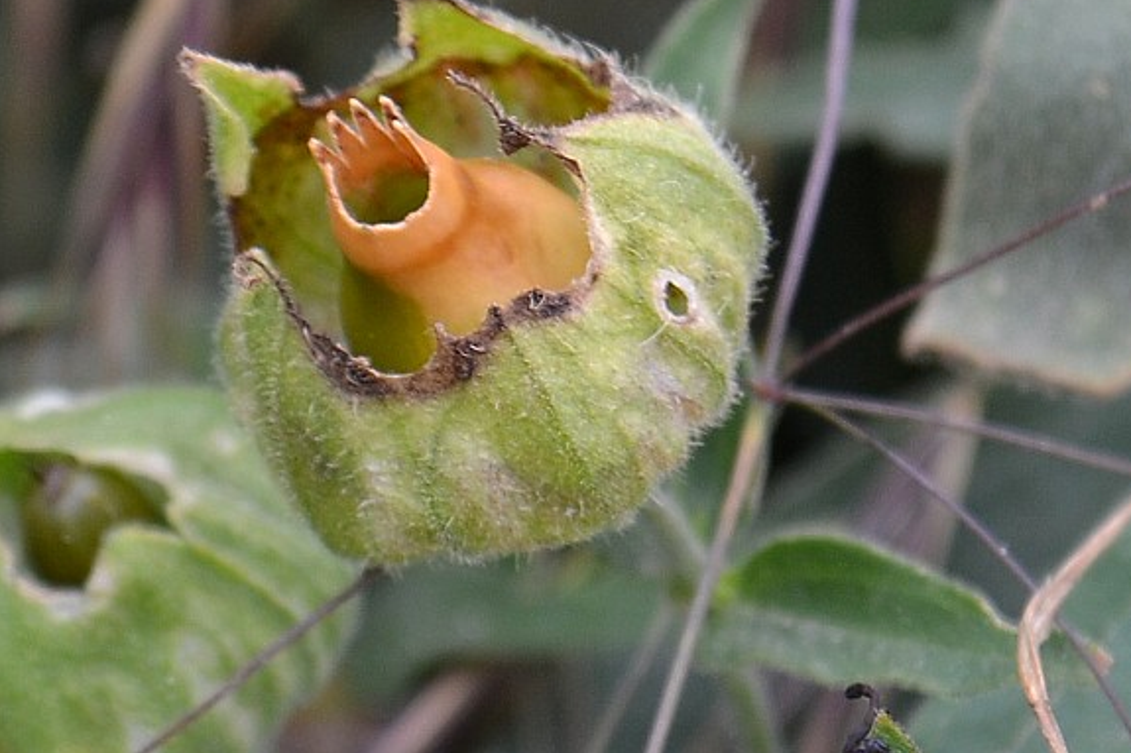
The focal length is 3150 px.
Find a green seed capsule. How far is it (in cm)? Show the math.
Location: (476, 288)
Edges: (205, 57), (659, 476)
Apparent size = sqrt((659 - 205)**2 + (476 - 57)**2) = 618 px
Actual size ~ 2.2 cm
Depth = focal length * actual size / apparent size = 3150 * 2.2 / 618 = 11.2 cm
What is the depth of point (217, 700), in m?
0.132
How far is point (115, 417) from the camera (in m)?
0.134
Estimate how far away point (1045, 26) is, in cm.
14.9
